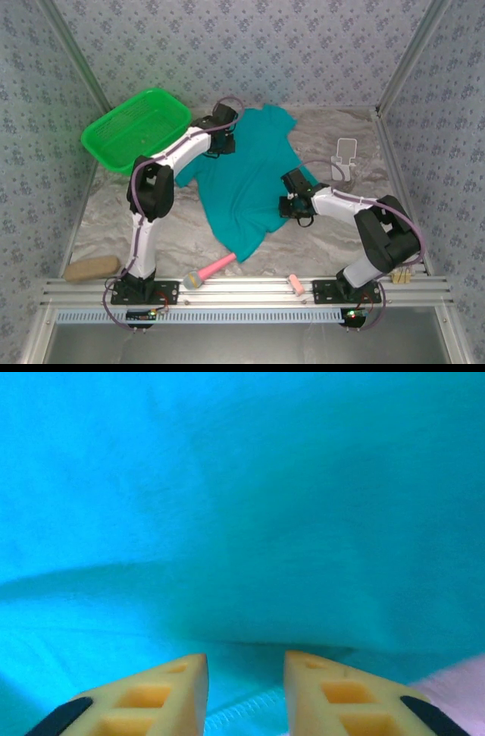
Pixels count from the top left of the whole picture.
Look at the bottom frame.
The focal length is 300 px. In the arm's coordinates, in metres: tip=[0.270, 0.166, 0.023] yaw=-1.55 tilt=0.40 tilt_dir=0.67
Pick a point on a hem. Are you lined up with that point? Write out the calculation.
Hem: pixel (235, 714)
Going straight down, the gripper lands at: (253, 653)
Offset right in the picture ≈ -0.008 m
Offset up in the picture ≈ -0.025 m
Picture right, in the arm's axes = (cos(yaw), sin(yaw)) = (cos(-1.55), sin(-1.55)) = (0.021, -1.000)
Picture up, in the arm's axes = (-sin(yaw), cos(yaw)) = (1.000, 0.021)
Move = offset right × picture right + offset up × picture up = -0.008 × (0.021, -1.000) + (-0.025) × (1.000, 0.021) = (-0.025, 0.007) m
New position = tip + move = (0.270, 0.166) + (-0.025, 0.007) = (0.245, 0.173) m
Distance to move = √((-0.025)² + 0.007²) = 0.026 m
Lined up (within 0.02 m)? 0.026 ≥ 0.02, so no
